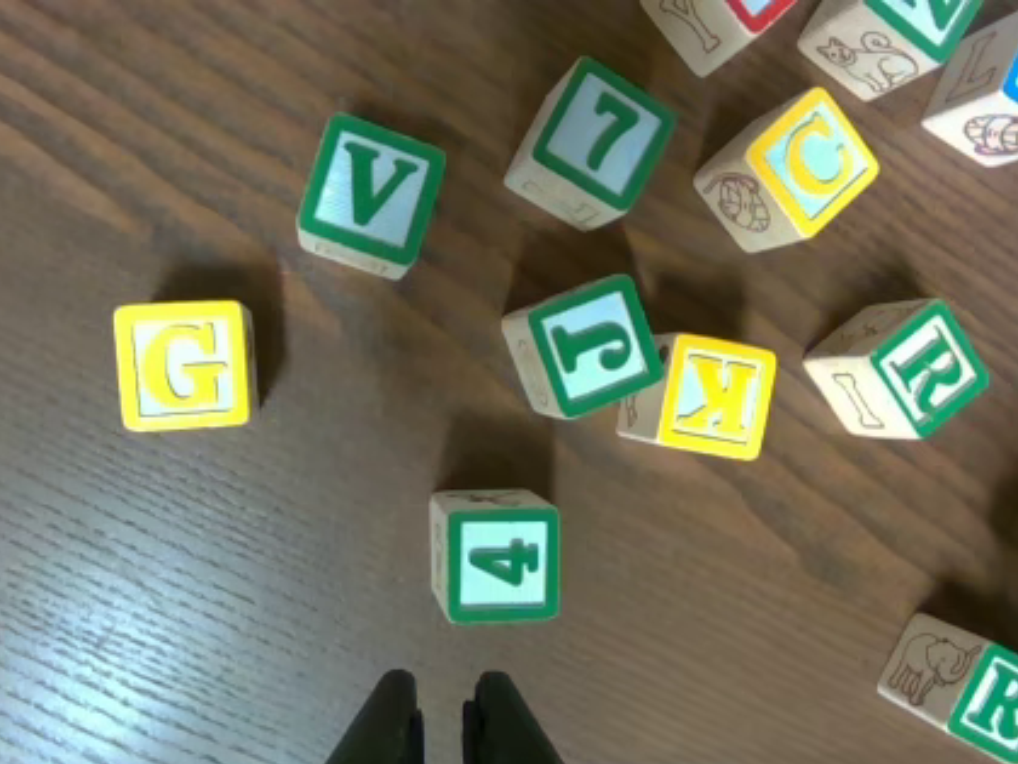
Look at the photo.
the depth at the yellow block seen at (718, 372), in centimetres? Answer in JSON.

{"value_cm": 21.0}

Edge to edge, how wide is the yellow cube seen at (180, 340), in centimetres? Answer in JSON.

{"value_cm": 3.1}

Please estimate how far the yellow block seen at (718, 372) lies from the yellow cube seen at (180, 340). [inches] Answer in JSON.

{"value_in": 5.4}

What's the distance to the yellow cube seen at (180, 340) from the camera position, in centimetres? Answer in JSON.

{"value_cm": 18.8}

